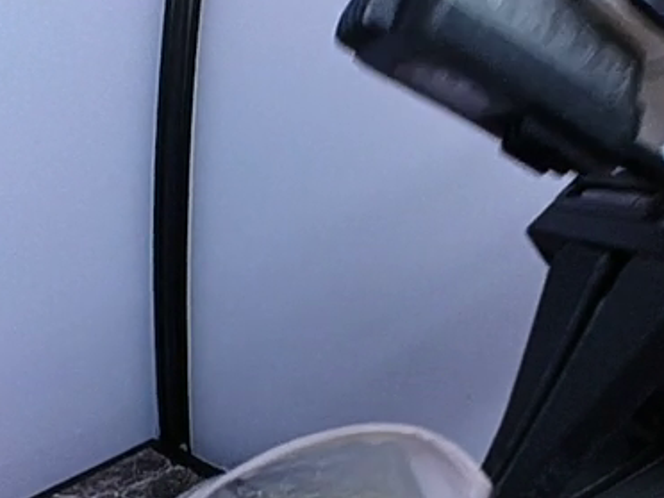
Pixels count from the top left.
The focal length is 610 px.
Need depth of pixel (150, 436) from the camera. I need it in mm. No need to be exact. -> Somewhere near 726 mm.
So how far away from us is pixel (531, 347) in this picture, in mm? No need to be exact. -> Maybe 134 mm.
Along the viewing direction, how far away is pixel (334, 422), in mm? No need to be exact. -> Looks like 616 mm.
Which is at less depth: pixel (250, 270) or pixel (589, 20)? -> Pixel (589, 20) is nearer the lens.
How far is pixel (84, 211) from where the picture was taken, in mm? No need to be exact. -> Approximately 609 mm.
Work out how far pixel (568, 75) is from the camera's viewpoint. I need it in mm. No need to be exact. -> That's 89 mm.
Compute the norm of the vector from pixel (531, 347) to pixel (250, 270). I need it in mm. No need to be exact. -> Roughly 538 mm.
